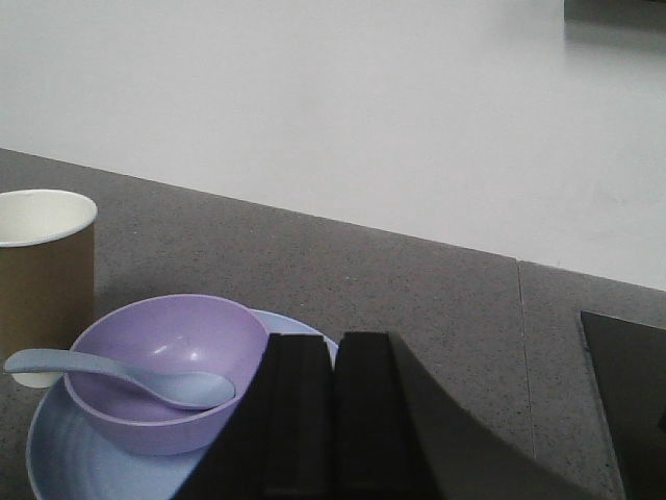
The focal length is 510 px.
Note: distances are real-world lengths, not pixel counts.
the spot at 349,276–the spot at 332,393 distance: 18.9 inches
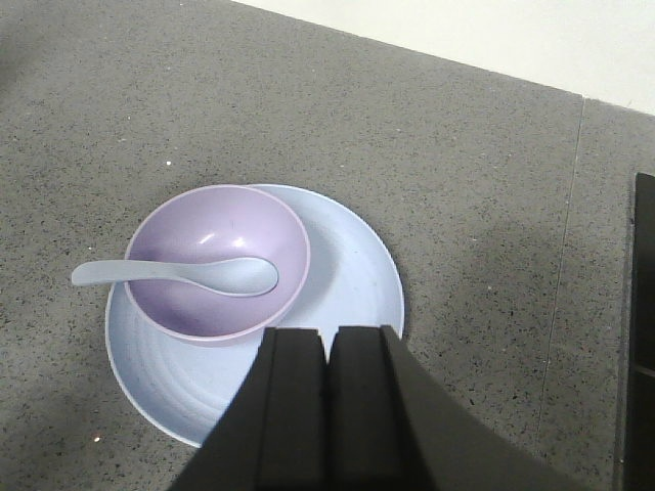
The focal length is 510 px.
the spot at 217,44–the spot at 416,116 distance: 9.9 inches
